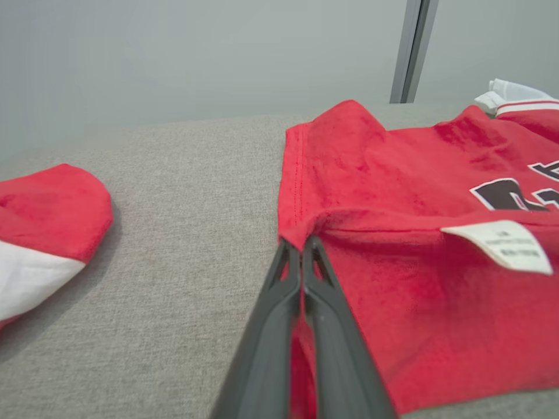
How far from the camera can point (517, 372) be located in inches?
4.43

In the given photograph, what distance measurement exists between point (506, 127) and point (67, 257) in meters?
0.338

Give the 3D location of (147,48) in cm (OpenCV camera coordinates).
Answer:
(-24.3, -29.9, 55.5)

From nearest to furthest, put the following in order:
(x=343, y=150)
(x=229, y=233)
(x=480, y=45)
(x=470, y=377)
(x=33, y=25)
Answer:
(x=470, y=377) → (x=229, y=233) → (x=343, y=150) → (x=33, y=25) → (x=480, y=45)

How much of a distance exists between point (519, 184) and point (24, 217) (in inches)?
13.13

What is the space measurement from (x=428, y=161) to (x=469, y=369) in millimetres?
166

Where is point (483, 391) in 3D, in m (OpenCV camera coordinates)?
(0.089, 0.081, 0.111)

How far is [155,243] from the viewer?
192 millimetres

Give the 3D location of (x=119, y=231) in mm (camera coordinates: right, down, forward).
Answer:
(-110, 16, 205)

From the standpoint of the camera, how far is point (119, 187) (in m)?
0.250

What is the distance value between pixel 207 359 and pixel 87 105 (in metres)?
0.658

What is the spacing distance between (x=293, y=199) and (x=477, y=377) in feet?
0.481

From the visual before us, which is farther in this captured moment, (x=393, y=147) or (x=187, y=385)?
(x=393, y=147)

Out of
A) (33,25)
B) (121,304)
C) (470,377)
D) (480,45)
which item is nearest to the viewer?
(470,377)

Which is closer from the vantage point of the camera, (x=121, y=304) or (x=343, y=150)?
(x=121, y=304)

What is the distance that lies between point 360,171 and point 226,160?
0.122 meters

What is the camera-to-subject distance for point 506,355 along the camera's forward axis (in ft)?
0.385

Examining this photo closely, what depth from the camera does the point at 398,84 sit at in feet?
2.052

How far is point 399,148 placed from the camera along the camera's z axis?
0.816ft

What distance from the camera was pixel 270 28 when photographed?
546 mm

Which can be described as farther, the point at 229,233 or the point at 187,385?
the point at 229,233

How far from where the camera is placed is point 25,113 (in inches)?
24.06

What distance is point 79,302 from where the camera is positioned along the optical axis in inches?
6.48
